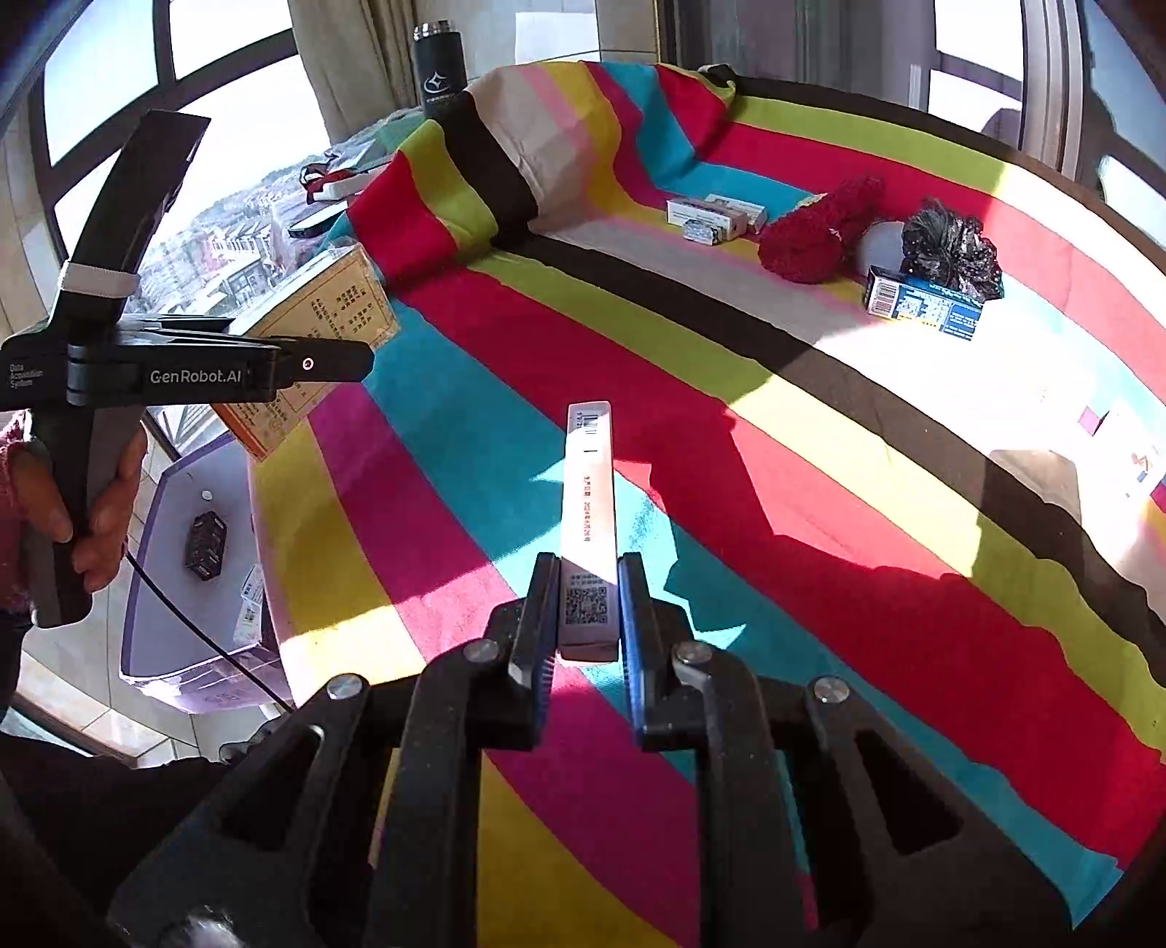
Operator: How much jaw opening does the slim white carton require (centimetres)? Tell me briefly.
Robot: To grasp the slim white carton, the gripper must open about 1.6 centimetres.
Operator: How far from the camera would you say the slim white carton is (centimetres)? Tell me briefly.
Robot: The slim white carton sits 12.8 centimetres from the camera.
